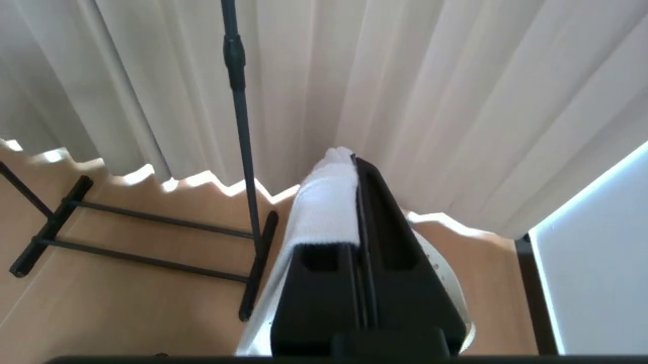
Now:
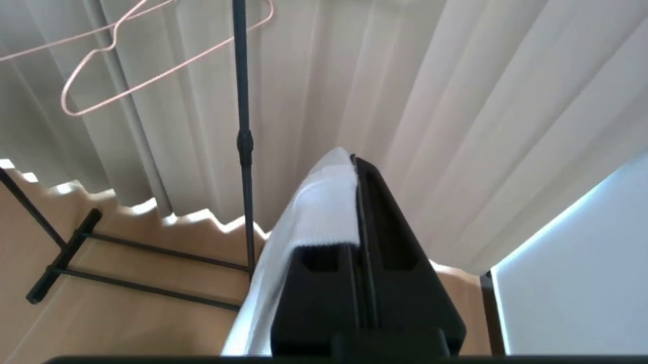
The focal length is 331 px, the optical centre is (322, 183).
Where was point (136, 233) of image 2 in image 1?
[131, 199]
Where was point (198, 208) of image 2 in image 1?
[200, 171]
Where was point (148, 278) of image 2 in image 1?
[144, 249]
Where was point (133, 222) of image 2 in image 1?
[127, 188]
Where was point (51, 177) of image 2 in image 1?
[35, 144]
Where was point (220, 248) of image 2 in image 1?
[224, 213]
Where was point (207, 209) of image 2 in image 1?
[208, 171]
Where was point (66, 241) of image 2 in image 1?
[52, 210]
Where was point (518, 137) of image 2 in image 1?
[584, 53]
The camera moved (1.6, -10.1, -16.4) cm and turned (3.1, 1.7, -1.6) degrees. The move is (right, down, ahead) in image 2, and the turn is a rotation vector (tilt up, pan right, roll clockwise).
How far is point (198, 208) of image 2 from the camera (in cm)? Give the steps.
Match in image 1: (200, 171)
Lens distortion: small
With the camera's turn undone = (200, 171) rotated by (-3.1, -1.7, 1.6) degrees = (189, 185)
Disparity in y = 185 - 208 = -23 px
Pixels from centre = 185 - 183 = 2 px
Depth = (focal length * move down - pixels from centre * move ahead) / disparity = (331 * (-10.1) - 2 * (-16.4)) / (-23) = (-3343.1 - (-32.8)) / (-23) = -3310.3 / (-23) = 143.9 cm
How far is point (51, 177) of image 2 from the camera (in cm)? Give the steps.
Match in image 1: (35, 144)
Lens distortion: small
With the camera's turn undone = (35, 144) rotated by (-3.1, -1.7, 1.6) degrees = (20, 153)
Disparity in x = 20 - 51 = -31 px
Pixels from centre = 20 - 322 = -302 px
Depth = (focal length * move right - pixels from centre * move ahead) / disparity = (331 * 1.6 - (-302) * (-16.4)) / (-31) = (529.6 - 4952.8) / (-31) = -4423.2 / (-31) = 142.7 cm
